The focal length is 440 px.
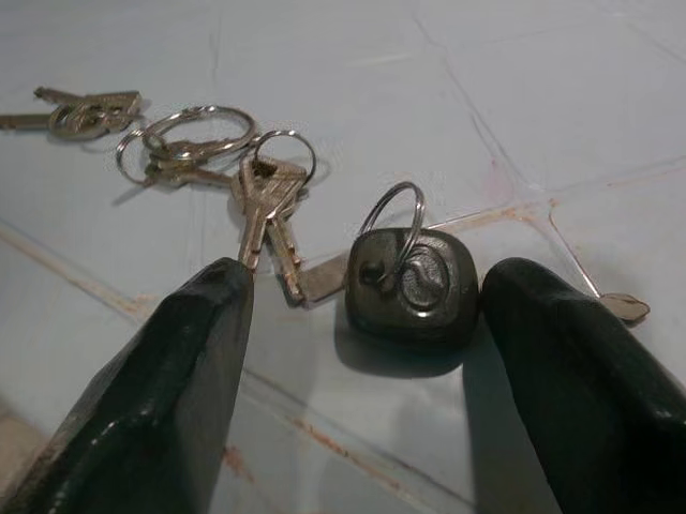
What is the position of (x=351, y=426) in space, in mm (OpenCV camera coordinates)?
(2, 37, 92)

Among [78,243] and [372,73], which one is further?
[372,73]

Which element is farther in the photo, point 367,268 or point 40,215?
point 40,215

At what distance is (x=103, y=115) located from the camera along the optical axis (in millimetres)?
167

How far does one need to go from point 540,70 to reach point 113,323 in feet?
0.597

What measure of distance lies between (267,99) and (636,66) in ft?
0.494

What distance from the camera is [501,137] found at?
152mm

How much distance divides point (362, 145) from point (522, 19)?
12.4 cm

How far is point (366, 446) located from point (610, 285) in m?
0.075

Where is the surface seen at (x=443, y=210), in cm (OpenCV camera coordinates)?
(3.0, -1.3, 13.1)

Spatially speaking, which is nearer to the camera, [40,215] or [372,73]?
[40,215]

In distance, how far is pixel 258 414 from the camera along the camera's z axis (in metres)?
0.095

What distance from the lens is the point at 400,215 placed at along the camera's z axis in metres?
0.132

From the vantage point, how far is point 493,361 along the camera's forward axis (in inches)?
3.98

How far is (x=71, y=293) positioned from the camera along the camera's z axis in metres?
0.119

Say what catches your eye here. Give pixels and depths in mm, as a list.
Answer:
- black key fob (413, 283): 98 mm

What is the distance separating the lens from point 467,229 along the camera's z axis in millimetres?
126

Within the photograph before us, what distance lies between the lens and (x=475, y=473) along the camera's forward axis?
8.4 cm
